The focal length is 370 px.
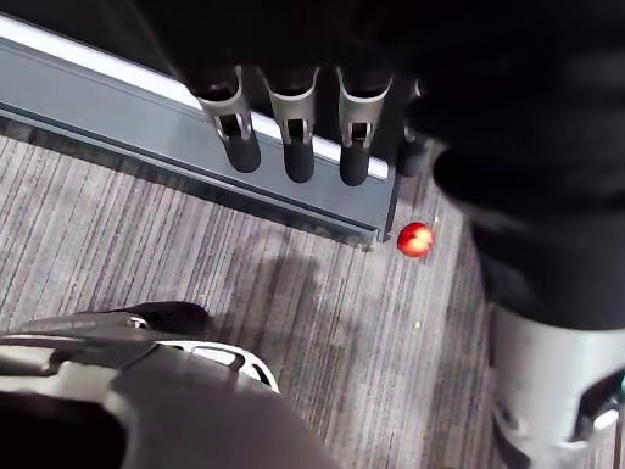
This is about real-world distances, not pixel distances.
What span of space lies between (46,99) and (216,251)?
0.263 meters

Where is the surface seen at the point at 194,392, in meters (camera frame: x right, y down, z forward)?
(-0.042, 0.057, 0.132)

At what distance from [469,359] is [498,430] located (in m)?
0.575

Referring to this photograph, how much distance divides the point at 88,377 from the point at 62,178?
519 mm

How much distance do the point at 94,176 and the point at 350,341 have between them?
45.5 cm

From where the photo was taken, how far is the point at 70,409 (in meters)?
0.122

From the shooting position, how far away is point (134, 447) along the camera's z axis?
100 mm

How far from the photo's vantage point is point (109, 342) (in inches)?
6.59

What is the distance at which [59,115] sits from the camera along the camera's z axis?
17.26 inches

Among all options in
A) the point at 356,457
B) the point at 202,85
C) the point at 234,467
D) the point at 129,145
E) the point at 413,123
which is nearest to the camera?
the point at 413,123

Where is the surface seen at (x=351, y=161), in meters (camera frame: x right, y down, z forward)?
(0.019, -0.035, 0.180)

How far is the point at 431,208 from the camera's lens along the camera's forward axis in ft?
2.176

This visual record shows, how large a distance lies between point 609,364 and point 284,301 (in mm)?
526

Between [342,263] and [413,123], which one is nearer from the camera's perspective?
[413,123]

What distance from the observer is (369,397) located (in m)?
0.579

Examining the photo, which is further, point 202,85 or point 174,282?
point 174,282

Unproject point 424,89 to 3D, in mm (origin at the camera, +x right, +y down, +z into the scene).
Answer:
(19, -24, 64)

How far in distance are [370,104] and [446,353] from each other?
22.82 inches

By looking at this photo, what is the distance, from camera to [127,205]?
0.568 meters

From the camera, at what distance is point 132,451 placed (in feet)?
0.324

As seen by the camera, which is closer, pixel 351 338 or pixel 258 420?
pixel 258 420

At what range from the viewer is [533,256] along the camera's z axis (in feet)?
0.214

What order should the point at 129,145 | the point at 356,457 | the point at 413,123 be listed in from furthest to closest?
1. the point at 356,457
2. the point at 129,145
3. the point at 413,123
